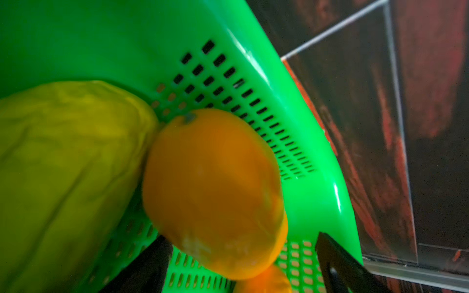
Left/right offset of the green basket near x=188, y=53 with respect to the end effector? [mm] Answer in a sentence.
The left-right offset of the green basket with respect to the end effector is 25 millimeters left.
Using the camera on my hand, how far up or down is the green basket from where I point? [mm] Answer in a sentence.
The end-effector-frame vertical offset from the gripper line to the green basket comes out to 91 millimeters up.
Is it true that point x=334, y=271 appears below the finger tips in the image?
Yes.
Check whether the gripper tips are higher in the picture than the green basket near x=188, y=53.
No.
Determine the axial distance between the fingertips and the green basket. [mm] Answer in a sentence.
Along the tool axis, the green basket sits beyond the tool tip by 26 millimeters.
